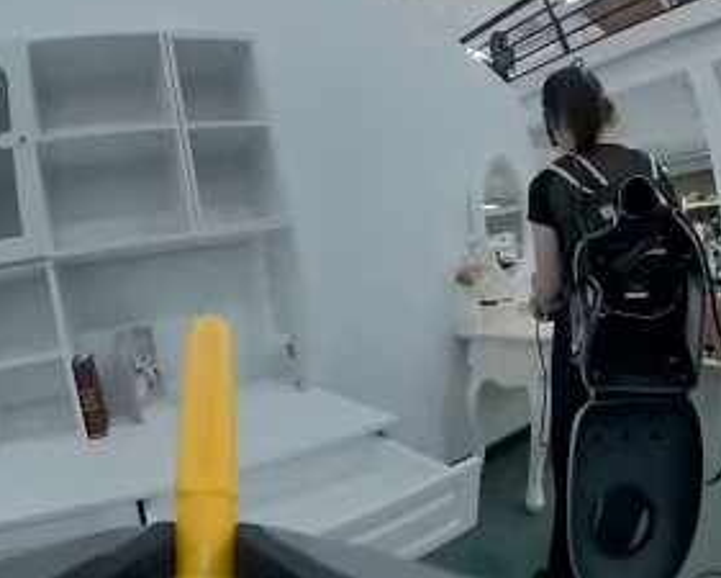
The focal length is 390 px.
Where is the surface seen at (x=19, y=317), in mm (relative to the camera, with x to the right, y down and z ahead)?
(-1008, 65, 857)

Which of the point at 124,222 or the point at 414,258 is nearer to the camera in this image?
the point at 124,222

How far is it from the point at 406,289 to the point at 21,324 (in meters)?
1.53

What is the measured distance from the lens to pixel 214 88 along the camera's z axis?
129.3 centimetres

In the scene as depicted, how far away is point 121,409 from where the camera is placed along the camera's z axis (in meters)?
1.04

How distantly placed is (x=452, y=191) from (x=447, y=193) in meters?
0.05

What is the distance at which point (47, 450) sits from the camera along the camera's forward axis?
70.9 cm

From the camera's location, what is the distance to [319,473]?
82.9 cm

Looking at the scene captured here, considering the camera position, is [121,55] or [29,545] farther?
[121,55]

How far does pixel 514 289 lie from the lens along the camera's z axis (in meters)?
2.19

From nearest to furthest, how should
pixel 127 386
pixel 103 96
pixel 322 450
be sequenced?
pixel 322 450
pixel 127 386
pixel 103 96

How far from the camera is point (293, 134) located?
1483mm

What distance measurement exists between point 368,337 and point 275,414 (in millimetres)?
725

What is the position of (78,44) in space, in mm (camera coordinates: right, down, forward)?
(-747, -762, 843)

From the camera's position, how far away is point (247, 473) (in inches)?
27.88

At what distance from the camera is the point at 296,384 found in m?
1.23

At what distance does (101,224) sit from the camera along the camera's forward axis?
1.04 meters

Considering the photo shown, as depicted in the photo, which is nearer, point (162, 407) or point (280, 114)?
point (162, 407)

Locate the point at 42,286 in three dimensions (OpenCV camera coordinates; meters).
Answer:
(-0.943, -0.031, 0.905)

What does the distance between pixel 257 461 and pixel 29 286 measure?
2.928ft

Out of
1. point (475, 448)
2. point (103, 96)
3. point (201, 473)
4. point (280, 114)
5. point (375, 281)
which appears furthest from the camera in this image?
point (475, 448)

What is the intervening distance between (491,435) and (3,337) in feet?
7.66

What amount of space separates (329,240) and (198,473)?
4.849 ft
